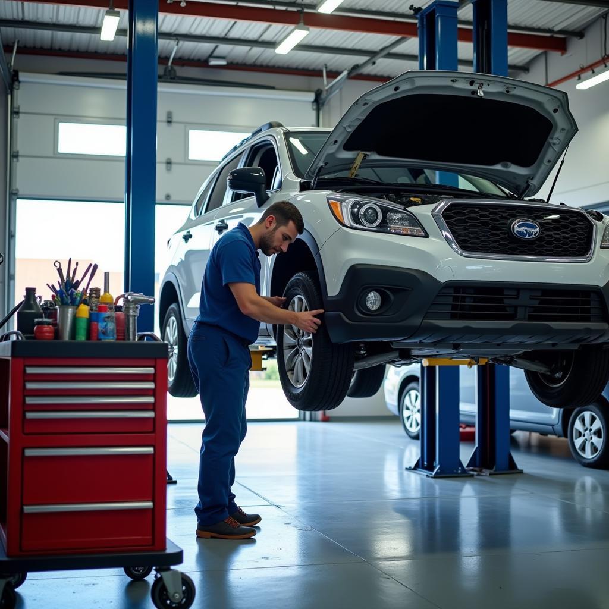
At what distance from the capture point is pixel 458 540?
4113mm

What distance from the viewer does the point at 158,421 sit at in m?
2.82

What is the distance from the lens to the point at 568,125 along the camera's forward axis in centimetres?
412

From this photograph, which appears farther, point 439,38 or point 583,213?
point 439,38

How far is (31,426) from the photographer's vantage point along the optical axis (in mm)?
2686

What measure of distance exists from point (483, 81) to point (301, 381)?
1.72 metres

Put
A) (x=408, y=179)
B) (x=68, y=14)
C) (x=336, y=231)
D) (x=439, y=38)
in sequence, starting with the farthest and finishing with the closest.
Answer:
(x=68, y=14) > (x=439, y=38) > (x=408, y=179) > (x=336, y=231)

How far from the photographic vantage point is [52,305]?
10.1 feet

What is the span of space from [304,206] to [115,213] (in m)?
8.34

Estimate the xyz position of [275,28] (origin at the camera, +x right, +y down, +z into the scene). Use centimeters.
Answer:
(-42, -391, 1100)

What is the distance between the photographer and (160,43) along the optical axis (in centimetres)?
1153

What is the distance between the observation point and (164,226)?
38.7 feet

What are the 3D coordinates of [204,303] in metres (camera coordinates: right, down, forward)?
(-0.51, -0.01, 3.97)

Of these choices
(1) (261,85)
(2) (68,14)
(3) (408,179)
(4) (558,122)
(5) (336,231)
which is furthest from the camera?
(1) (261,85)

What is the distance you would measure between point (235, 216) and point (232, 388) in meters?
1.49

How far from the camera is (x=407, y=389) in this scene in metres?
8.93

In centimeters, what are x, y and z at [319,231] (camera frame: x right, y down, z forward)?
(7, -33, 356)

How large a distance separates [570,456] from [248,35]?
7.31 meters

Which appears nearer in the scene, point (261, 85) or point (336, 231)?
point (336, 231)

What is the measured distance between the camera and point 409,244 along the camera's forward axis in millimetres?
3395

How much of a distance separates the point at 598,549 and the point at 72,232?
30.0ft

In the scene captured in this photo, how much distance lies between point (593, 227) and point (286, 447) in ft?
17.6
